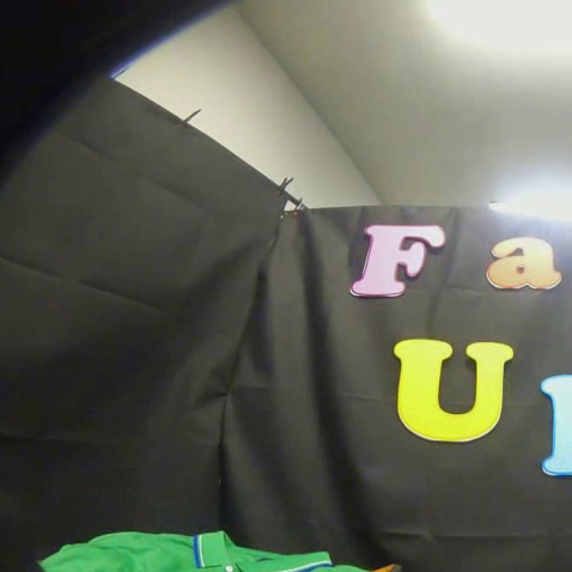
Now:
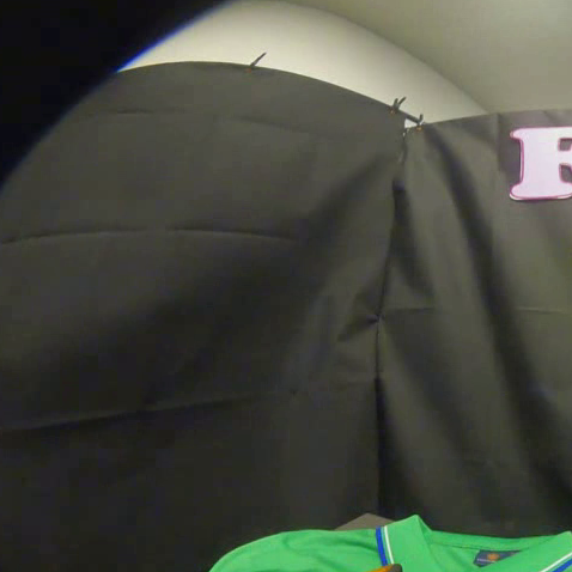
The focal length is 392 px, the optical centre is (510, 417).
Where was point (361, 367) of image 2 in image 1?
[208, 433]
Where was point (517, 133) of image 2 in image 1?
[370, 229]
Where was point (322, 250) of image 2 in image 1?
[192, 327]
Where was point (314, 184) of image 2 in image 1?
[197, 266]
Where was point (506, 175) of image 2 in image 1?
[351, 270]
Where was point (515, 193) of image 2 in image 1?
[354, 289]
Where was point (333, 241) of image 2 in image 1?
[202, 320]
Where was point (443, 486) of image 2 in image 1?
[274, 541]
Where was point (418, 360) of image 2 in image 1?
[254, 431]
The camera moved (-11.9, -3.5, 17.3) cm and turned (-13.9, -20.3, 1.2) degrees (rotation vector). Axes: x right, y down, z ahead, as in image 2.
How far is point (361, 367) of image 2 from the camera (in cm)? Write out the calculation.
Same point in image 1: (208, 433)
Lens distortion: too large to triangulate
Estimated depth ≈ 79.5 cm
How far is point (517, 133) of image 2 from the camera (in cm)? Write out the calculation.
Same point in image 1: (370, 229)
Lens distortion: too large to triangulate
Estimated depth ≈ 83.4 cm
